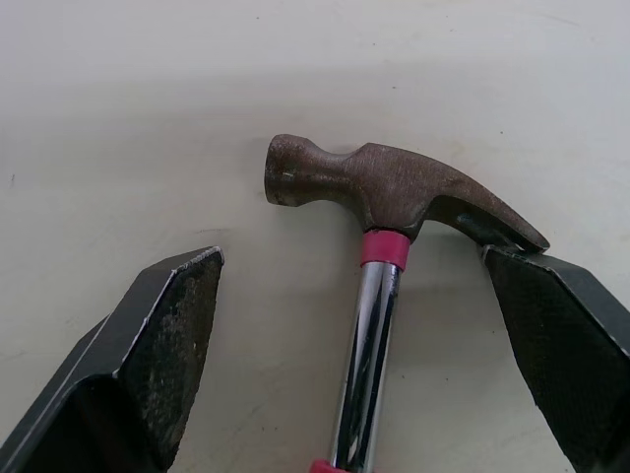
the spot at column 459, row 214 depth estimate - 9.5 centimeters
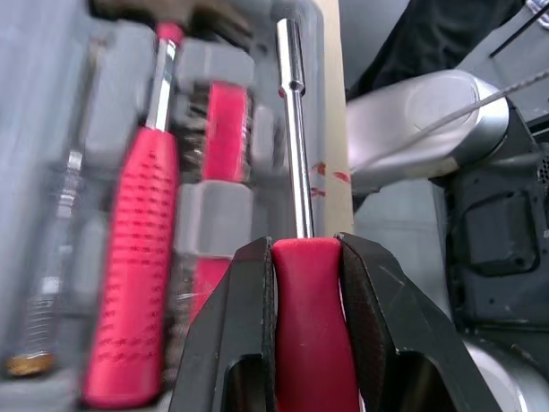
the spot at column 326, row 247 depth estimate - 9.0 centimeters
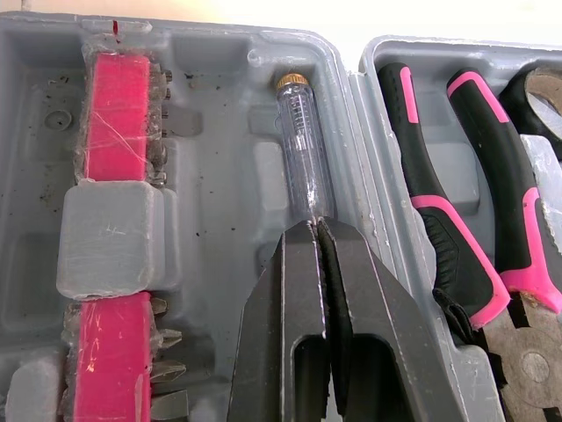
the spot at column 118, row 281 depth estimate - 8.3 centimeters
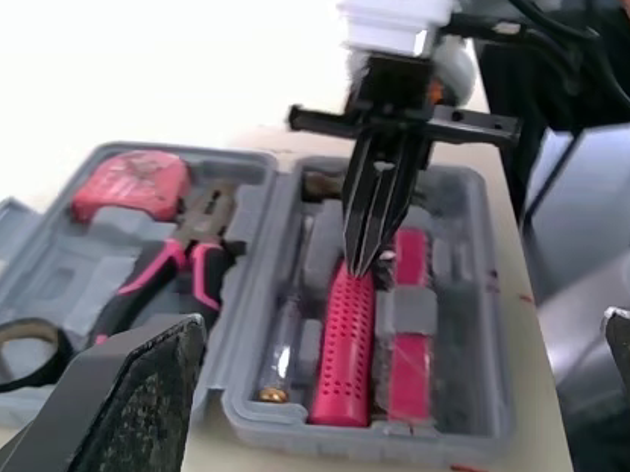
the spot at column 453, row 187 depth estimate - 35.2 centimeters
